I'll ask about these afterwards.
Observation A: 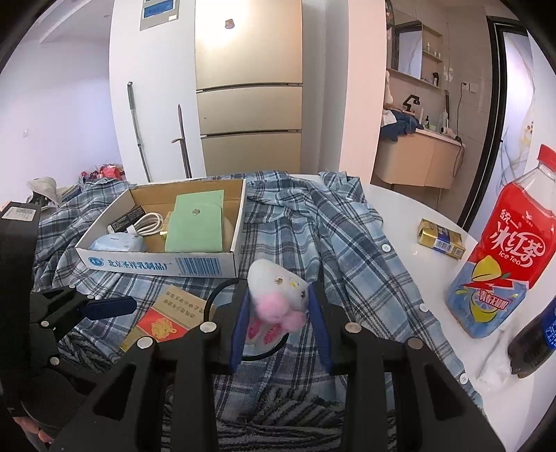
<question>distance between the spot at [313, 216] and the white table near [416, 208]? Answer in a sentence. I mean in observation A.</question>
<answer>The estimated distance from the white table near [416, 208] to the spot at [313, 216] is 0.247m.</answer>
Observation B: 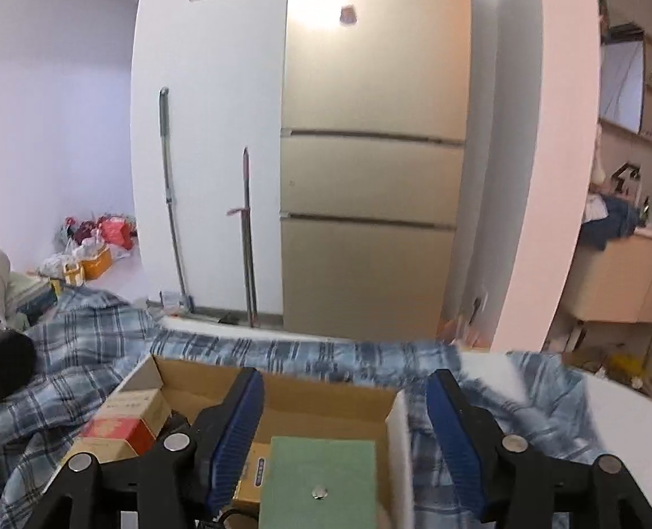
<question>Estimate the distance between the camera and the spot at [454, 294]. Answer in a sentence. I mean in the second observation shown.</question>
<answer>The range from the camera to the spot at [454, 294] is 1.632m.</answer>
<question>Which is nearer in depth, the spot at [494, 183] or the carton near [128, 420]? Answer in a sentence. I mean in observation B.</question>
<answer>The spot at [494, 183] and the carton near [128, 420] differ in depth, and the closer of them is the carton near [128, 420].</answer>
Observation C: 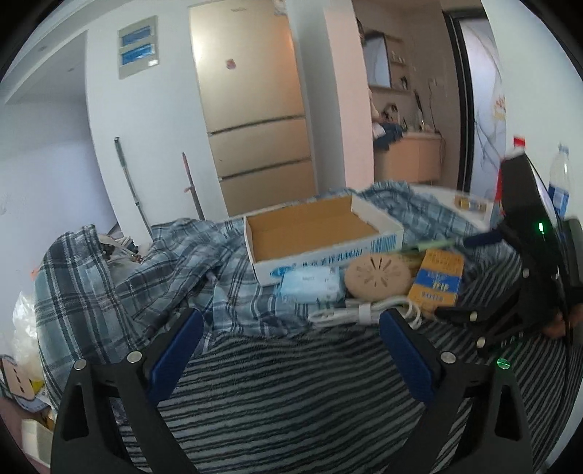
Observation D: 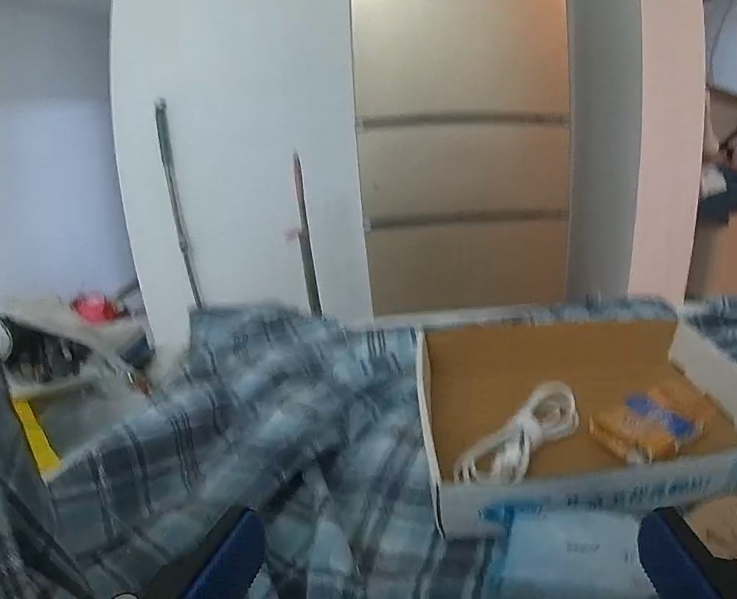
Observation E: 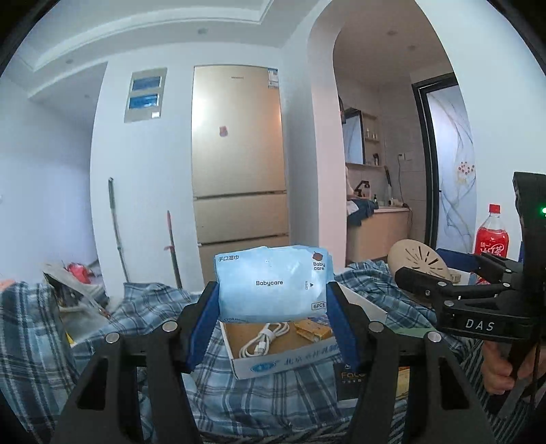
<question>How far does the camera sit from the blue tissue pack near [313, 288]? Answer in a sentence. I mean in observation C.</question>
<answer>The camera is separated from the blue tissue pack near [313, 288] by 0.264m.</answer>
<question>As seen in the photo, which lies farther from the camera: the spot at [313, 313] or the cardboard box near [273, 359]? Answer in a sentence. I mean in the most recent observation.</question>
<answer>For the spot at [313, 313] versus the cardboard box near [273, 359], the deeper object is the cardboard box near [273, 359].</answer>
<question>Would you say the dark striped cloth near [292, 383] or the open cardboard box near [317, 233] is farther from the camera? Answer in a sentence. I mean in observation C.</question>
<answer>Given the dark striped cloth near [292, 383] and the open cardboard box near [317, 233], the farther one from the lens is the open cardboard box.</answer>
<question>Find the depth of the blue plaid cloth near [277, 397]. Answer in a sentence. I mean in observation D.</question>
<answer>Measured from the camera, the blue plaid cloth near [277, 397] is 0.322m away.</answer>
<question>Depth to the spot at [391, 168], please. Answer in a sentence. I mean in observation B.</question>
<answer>Judging by eye, the spot at [391, 168] is 0.938m from the camera.</answer>
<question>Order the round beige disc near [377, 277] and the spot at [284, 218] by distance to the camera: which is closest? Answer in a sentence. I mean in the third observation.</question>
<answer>For the round beige disc near [377, 277] versus the spot at [284, 218], closer to the camera is the round beige disc near [377, 277].</answer>
